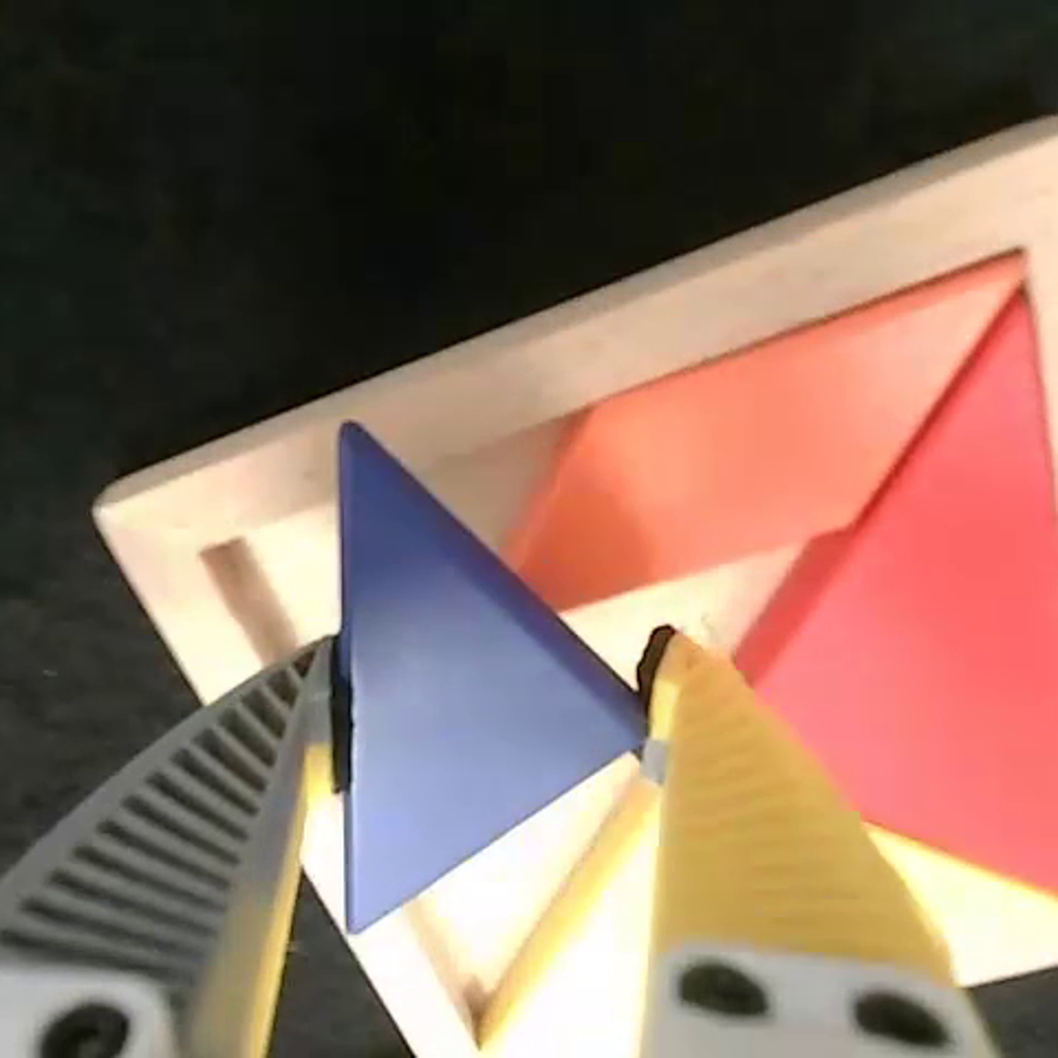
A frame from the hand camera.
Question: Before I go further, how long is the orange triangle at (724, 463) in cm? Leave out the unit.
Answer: 5.4

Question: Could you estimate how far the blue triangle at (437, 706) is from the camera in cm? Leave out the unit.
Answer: 10.9

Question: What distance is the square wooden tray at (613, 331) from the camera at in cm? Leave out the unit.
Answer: 11.2

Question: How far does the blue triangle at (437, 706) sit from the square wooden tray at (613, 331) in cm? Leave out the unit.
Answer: 4.6

